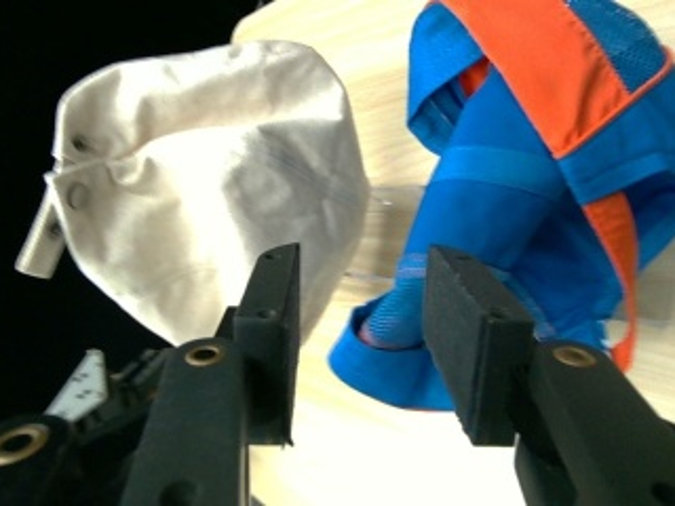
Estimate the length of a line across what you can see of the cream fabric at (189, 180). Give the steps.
Real size ≈ 17.2 cm
Edges: (53, 144), (361, 227)
Size in the image = √((361 - 53)² + (227 - 144)²) = 319 px
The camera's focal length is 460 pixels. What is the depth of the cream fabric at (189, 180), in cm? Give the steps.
Distance = focal length × real size / size in the image = 460 × 17.2 / 319 = 24.8 cm
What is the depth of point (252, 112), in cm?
24.8
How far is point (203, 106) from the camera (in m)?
0.240
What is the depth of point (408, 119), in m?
0.219
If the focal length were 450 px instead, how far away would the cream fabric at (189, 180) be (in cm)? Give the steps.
Distance = focal length × real size / size in the image = 450 × 17.2 / 319 = 24.3 cm
